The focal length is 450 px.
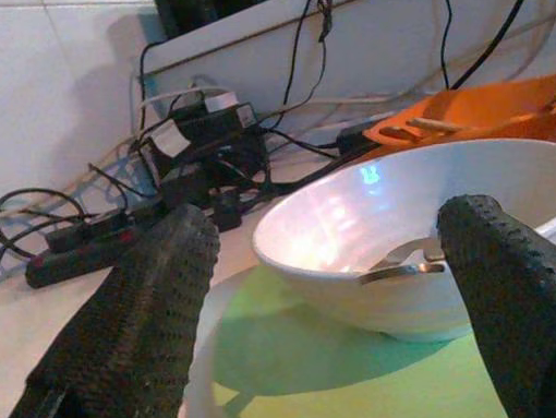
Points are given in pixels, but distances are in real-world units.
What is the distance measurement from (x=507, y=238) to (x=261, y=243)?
0.148m

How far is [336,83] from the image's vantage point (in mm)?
642

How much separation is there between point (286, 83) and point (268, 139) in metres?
0.095

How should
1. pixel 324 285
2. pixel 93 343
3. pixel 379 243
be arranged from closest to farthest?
pixel 93 343, pixel 324 285, pixel 379 243

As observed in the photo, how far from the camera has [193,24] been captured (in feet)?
2.562

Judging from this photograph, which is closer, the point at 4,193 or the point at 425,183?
the point at 425,183

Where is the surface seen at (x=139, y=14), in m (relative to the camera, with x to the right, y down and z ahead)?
(-0.263, -0.368, 0.820)

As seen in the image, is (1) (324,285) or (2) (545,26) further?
(2) (545,26)

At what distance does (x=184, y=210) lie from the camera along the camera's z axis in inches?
3.96

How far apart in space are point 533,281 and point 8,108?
0.693 m

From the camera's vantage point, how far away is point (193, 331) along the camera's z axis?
88 mm

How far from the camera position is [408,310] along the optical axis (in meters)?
0.162

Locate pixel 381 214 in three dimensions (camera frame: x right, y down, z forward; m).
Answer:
(0.066, 0.003, 0.278)

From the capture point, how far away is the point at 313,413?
0.183 metres

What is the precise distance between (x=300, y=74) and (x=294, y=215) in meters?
0.457

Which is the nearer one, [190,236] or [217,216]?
[190,236]

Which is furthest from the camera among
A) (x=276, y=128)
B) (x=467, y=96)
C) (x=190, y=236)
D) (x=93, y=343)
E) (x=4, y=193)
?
(x=276, y=128)

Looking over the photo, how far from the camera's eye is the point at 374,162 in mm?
290

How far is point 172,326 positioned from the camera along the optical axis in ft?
0.252

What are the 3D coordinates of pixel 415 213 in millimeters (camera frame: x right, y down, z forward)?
(87, 3, 273)

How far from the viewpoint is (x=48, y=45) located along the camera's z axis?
0.666 m

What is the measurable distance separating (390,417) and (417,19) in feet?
1.706

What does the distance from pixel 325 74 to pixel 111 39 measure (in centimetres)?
39.2
